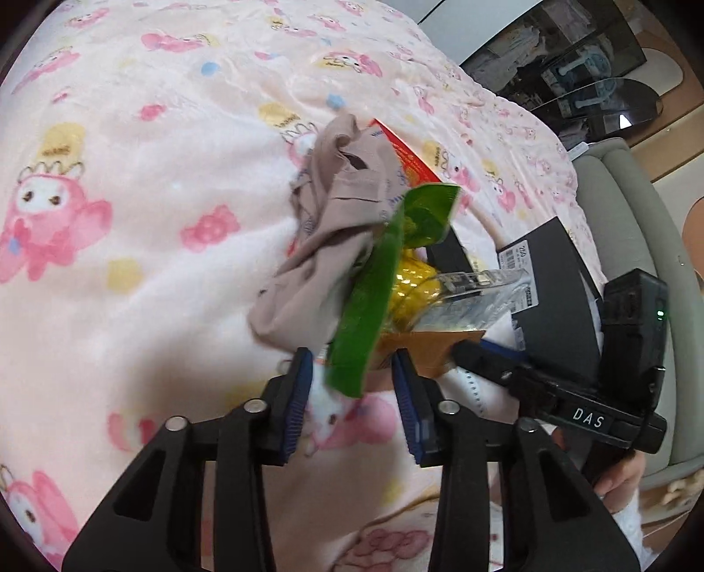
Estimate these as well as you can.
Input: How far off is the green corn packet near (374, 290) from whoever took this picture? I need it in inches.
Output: ~4.6 inches
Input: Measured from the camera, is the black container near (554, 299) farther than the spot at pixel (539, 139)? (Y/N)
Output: N
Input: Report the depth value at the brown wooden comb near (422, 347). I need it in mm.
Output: ~139 millimetres
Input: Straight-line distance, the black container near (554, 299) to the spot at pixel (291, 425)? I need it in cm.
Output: ~30.0 centimetres
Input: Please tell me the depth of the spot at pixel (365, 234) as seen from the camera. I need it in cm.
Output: ~12.7 centimetres
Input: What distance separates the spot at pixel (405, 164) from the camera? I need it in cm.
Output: ~19.5 centimetres
